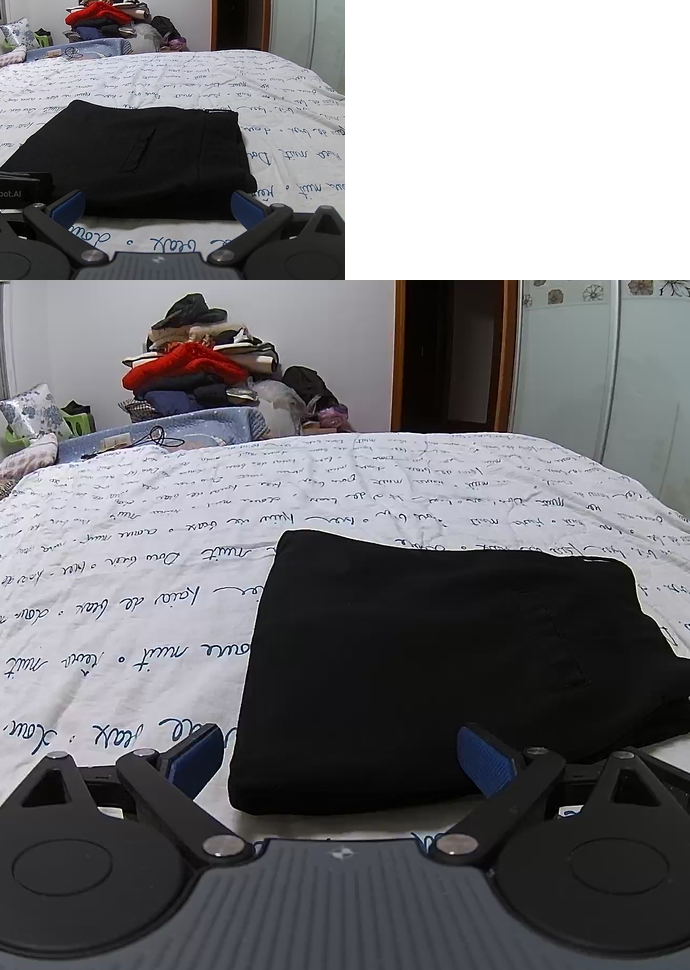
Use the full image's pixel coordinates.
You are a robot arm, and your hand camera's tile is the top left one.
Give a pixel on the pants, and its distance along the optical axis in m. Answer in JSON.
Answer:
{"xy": [141, 157], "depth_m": 0.250}

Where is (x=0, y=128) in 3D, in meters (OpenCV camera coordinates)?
(-0.348, -0.024, 0.355)

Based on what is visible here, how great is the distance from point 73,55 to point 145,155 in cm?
121.9

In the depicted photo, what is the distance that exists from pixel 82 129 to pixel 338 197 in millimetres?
360

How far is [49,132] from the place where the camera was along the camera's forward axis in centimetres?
31.6

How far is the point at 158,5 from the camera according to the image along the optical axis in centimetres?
256.1

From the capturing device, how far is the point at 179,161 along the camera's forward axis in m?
0.24

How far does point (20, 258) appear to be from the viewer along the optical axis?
1.79 inches

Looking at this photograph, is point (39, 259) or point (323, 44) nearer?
point (39, 259)

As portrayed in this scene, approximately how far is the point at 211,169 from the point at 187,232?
2.66 inches

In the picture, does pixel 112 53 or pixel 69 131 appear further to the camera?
pixel 112 53

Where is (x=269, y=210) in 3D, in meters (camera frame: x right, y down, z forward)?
(0.044, 0.031, 0.090)

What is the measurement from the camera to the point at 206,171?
0.700 ft

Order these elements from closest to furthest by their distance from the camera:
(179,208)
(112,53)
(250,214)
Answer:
(250,214)
(179,208)
(112,53)

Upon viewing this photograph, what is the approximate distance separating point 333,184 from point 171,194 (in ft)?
0.66

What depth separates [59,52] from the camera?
135.1 centimetres

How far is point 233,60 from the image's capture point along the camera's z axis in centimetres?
71.7

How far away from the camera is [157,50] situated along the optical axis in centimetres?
246.0
